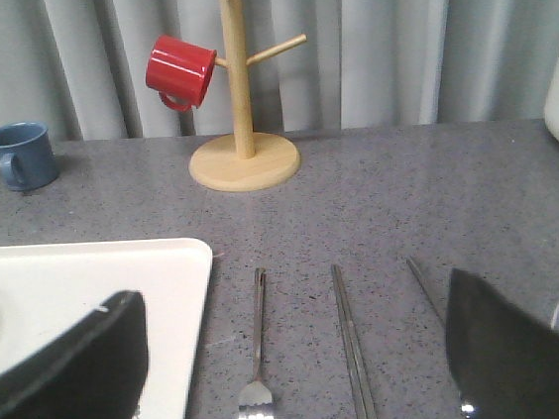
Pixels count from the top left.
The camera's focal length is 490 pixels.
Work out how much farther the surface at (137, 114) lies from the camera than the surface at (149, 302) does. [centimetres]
29.6
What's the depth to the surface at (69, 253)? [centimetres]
51.3
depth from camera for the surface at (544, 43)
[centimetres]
68.1
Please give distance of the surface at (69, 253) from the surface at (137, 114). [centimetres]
30.1
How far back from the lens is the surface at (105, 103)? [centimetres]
72.6
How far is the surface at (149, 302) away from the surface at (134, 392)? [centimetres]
35.6
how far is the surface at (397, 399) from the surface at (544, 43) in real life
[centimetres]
57.3
